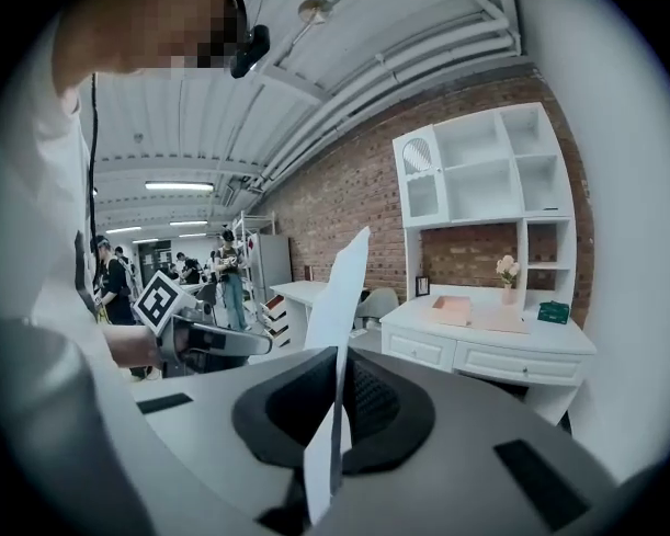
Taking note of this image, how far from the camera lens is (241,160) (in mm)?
2589

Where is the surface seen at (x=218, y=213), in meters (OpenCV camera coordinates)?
(-3.715, -1.750, 4.523)

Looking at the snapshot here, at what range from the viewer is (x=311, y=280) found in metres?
2.498

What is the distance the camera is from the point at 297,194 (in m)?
2.579

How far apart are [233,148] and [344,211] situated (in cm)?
229.8

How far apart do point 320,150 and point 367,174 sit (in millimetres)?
1008

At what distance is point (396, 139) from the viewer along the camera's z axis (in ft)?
3.169

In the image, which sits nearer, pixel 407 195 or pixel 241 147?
pixel 407 195

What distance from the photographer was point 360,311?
4.984 ft

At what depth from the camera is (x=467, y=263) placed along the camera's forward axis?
1018mm

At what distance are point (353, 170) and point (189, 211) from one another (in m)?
5.479

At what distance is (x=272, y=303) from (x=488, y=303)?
7.331 feet

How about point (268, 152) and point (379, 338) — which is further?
point (268, 152)

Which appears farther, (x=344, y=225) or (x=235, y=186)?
(x=235, y=186)

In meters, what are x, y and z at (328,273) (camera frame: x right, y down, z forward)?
(-0.089, 0.074, 2.215)

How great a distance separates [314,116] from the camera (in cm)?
136.6

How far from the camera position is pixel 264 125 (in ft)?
5.913
